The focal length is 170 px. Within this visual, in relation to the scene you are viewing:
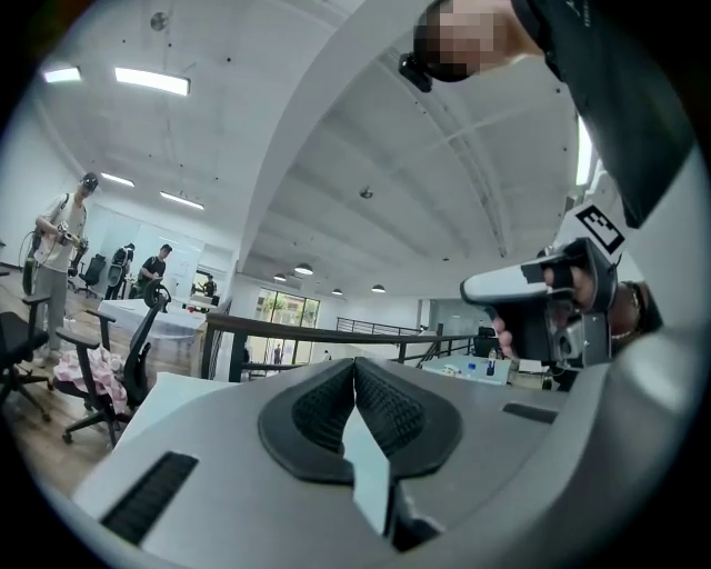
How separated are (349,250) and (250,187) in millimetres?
3662

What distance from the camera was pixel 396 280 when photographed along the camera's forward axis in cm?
663.5

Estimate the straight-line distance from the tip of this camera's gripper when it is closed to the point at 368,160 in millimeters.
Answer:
3055

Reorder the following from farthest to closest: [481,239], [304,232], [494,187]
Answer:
[304,232] → [481,239] → [494,187]

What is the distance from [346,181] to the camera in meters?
2.93

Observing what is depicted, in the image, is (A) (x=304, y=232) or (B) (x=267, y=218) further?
(A) (x=304, y=232)

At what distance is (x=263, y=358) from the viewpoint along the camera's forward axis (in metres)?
6.55

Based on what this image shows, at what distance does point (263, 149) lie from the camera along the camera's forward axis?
7.444 feet

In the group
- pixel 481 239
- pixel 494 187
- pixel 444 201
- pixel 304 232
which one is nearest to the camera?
pixel 494 187

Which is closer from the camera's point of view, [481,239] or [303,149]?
[303,149]

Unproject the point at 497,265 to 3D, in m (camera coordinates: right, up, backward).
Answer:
(4.305, 0.499, -4.212)

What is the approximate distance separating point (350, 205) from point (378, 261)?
3.31 meters

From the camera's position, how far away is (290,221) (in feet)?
14.78

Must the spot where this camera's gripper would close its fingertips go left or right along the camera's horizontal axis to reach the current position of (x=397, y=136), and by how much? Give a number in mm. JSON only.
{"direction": "right", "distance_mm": 573}

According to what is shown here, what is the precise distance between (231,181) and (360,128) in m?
3.14

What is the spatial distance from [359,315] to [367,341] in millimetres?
6234

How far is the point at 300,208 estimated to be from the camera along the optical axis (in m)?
3.90

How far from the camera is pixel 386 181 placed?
2.77 metres

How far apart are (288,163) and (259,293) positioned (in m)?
6.13

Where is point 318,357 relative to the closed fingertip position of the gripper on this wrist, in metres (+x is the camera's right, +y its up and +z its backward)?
(-1.797, -3.617, -7.500)

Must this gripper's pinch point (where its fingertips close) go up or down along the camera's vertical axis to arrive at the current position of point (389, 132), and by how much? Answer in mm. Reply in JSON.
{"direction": "up", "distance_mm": 2104}

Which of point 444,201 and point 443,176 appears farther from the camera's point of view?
point 444,201

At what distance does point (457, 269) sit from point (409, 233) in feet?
7.35

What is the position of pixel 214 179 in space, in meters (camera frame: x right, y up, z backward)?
(-3.283, 2.391, -2.886)

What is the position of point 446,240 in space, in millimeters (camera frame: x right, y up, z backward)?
(2542, 1148, -4316)

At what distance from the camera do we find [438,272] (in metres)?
5.54

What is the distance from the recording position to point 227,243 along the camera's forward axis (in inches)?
156.30
